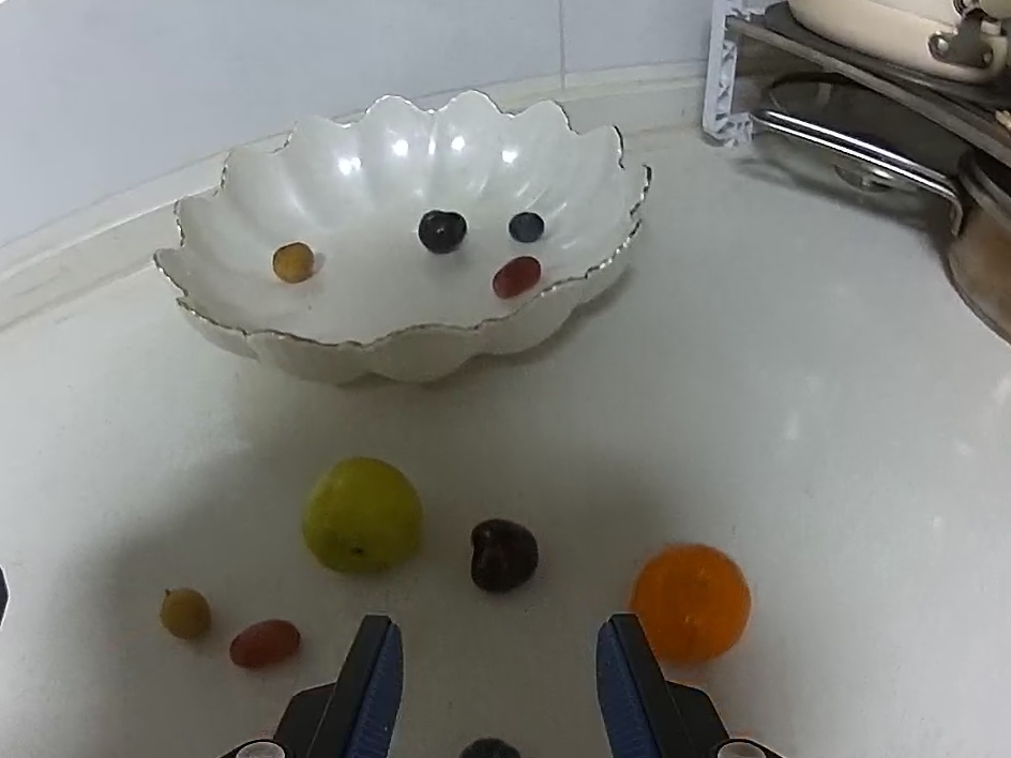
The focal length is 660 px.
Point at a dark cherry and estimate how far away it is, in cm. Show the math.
Position in the image: (503, 548)
Opposite edges: (504, 519), (504, 592)
Span in the image = 592 - 519 = 73 px
Real span ≈ 2.8 cm
Distance = focal length * real span / span in the image = 660 * 2.8 / 73 = 25.3 cm
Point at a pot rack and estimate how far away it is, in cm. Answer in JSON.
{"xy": [754, 12], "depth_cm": 41.0}
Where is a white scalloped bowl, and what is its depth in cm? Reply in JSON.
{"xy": [385, 306], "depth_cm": 37.6}
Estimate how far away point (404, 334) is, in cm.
26.0
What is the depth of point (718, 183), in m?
0.47
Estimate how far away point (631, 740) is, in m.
0.09
